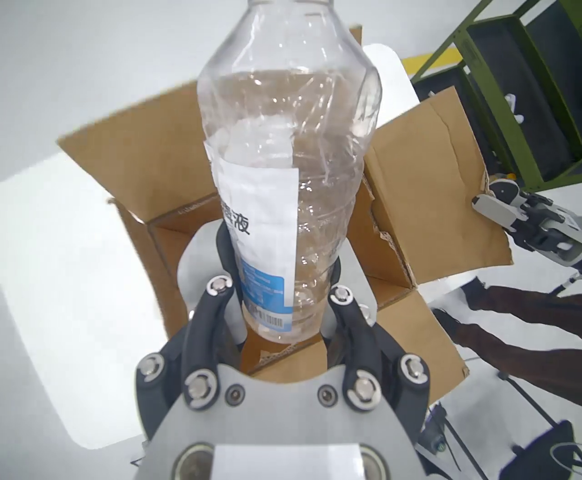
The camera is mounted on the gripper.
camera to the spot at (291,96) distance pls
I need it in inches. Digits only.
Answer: 2.3
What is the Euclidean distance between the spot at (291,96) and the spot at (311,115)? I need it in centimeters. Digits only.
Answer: 0.7
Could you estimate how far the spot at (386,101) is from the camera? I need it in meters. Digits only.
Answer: 0.482
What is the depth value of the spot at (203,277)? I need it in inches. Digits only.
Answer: 4.0
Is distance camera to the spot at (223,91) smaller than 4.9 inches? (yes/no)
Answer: yes
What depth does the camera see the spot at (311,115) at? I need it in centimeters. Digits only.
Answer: 6.2
